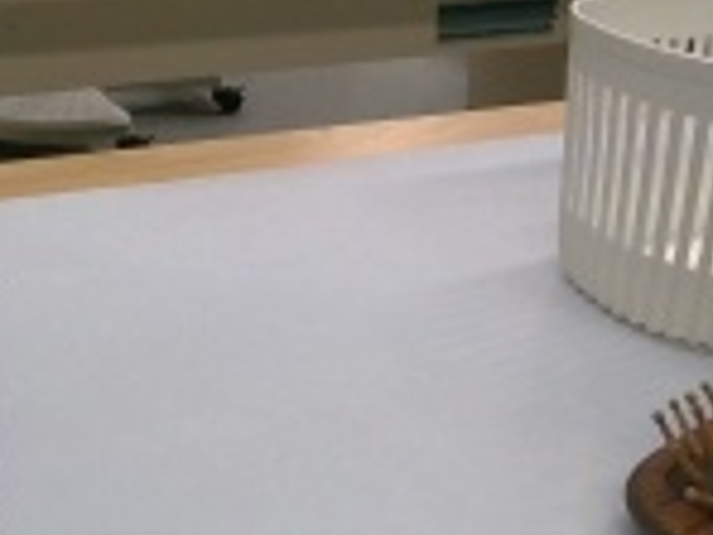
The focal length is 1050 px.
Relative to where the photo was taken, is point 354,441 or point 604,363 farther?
point 604,363

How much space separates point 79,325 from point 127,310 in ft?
0.059

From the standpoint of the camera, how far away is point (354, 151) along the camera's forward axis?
555 millimetres

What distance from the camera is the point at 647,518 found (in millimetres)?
260

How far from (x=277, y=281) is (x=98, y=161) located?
7.45 inches

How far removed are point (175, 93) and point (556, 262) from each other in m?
2.026

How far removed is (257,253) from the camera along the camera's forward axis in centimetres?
41.1

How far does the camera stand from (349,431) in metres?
0.312

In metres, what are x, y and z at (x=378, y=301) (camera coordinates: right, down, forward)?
(0.008, 0.012, 0.380)

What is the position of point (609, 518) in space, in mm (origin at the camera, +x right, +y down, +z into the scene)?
(67, 66, 281)

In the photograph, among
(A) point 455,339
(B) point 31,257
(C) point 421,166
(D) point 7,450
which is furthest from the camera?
(C) point 421,166

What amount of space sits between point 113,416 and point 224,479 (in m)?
0.046

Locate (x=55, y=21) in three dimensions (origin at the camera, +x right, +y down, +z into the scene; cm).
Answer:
(-42.0, -34.3, 144.3)

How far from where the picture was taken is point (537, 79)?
6.581ft

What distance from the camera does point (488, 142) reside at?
52.7 cm

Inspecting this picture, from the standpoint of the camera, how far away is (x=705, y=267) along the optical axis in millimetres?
336

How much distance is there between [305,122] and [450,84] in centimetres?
37.3

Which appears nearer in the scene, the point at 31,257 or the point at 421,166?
the point at 31,257

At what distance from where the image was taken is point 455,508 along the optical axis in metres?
0.284

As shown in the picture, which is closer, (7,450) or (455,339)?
(7,450)

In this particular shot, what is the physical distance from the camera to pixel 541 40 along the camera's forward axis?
5.661 ft

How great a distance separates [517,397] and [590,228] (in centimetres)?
7.2

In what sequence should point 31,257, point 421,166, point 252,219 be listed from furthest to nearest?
point 421,166 → point 252,219 → point 31,257
